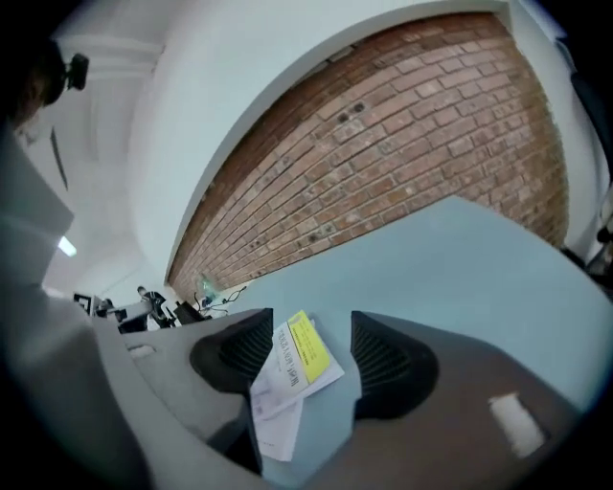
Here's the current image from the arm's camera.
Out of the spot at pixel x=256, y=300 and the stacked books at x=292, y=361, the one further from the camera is the spot at pixel x=256, y=300.
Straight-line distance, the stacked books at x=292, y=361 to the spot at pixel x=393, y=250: 36.6 centimeters.
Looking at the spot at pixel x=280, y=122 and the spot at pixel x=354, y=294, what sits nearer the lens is the spot at pixel x=354, y=294.
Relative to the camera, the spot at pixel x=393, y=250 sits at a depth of 38.1 centimeters.
